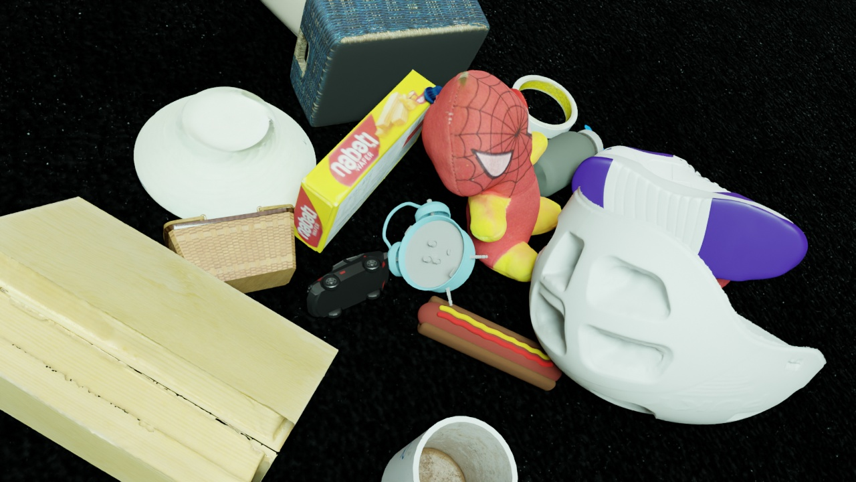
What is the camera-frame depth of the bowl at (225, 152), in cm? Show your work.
Opposite edges: (133, 152), (315, 152)
Real span parallel to the image plane ≈ 18.0 cm
Span in pixels = 315 − 133 = 182 px
Focal length ≈ 610 px
Depth = focal length × real span ÷ span in pixels = 610 × 18.0 ÷ 182 = 60.3 cm
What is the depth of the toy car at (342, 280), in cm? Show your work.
Opposite edges: (306, 305), (387, 265)
Real span parallel to the image plane ≈ 8.6 cm
Span in pixels = √((387 − 306)² + (305 − 265)²) = 90 px
Depth = focal length × real span ÷ span in pixels = 610 × 8.6 ÷ 90 = 58.3 cm
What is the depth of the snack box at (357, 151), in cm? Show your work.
Opposite edges: (429, 80), (296, 234)
Real span parallel to the image plane ≈ 21.0 cm
Span in pixels = √((429 − 296)² + (234 − 80)²) = 203 px
Depth = focal length × real span ÷ span in pixels = 610 × 21.0 ÷ 203 = 63.1 cm
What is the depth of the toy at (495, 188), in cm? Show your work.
Opposite edges: (442, 86), (533, 268)
Real span parallel to the image plane ≈ 20.3 cm
Span in pixels = √((533 − 442)² + (268 − 86)²) = 203 px
Depth = focal length × real span ÷ span in pixels = 610 × 20.3 ÷ 203 = 61.0 cm
